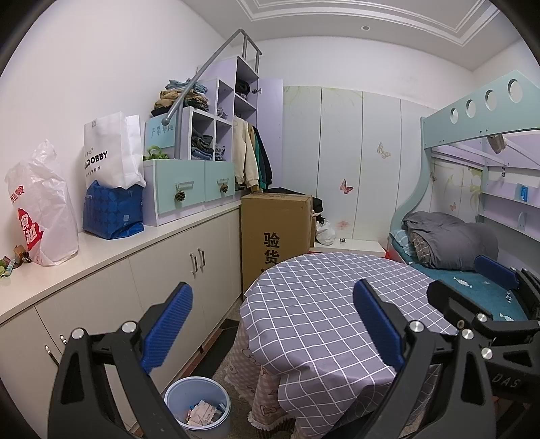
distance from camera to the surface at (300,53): 5 ft.
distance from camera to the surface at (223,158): 5 ft.
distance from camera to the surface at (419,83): 4 ft.
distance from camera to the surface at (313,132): 6 ft.
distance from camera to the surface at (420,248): 4 ft.
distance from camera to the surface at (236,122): 5 ft.
